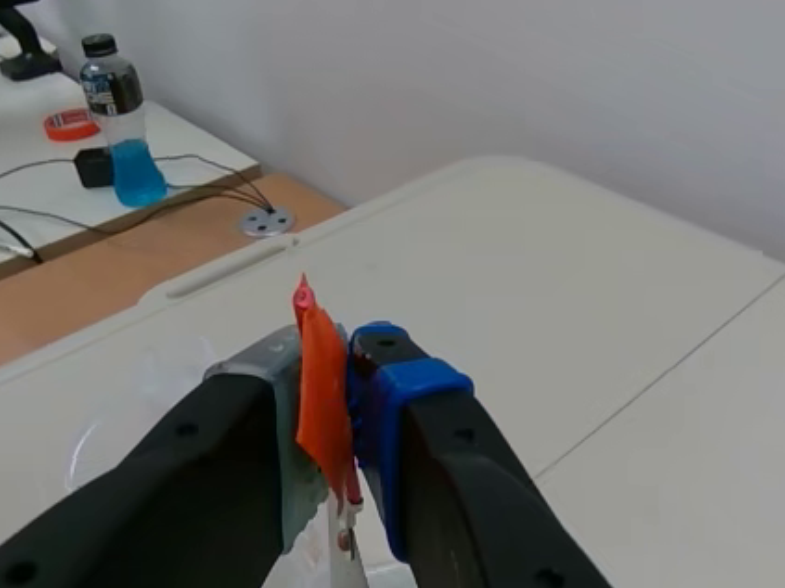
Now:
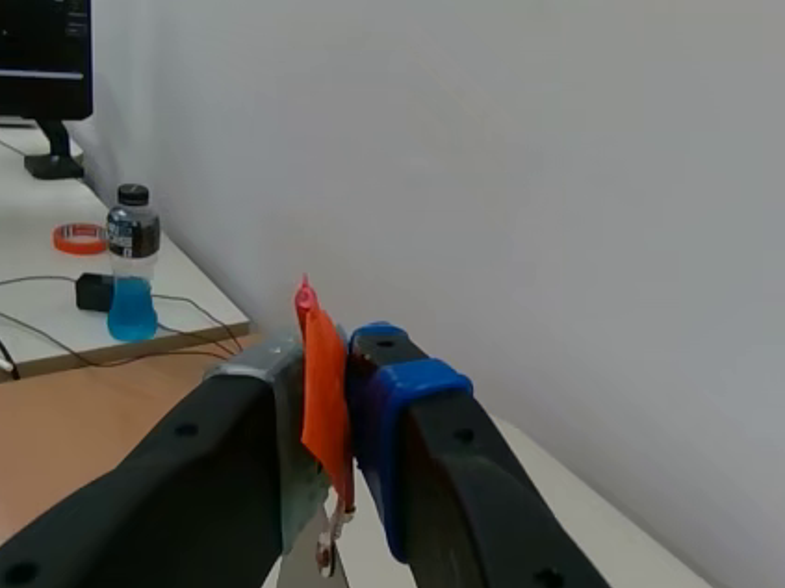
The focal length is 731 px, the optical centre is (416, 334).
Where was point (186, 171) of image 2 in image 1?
[156, 26]
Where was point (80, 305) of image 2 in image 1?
[85, 183]
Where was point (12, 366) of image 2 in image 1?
[31, 251]
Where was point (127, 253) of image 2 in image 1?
[111, 110]
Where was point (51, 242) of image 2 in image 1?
[43, 134]
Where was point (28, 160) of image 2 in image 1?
[3, 65]
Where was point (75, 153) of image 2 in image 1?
[48, 49]
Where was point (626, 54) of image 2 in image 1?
out of view
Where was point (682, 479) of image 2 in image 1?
[733, 173]
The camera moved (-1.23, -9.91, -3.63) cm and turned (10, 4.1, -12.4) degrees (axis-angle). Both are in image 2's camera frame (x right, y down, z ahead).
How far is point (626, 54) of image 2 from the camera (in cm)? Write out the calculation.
Same point in image 1: out of view, so can't triangulate
Estimated depth ≈ 59.1 cm
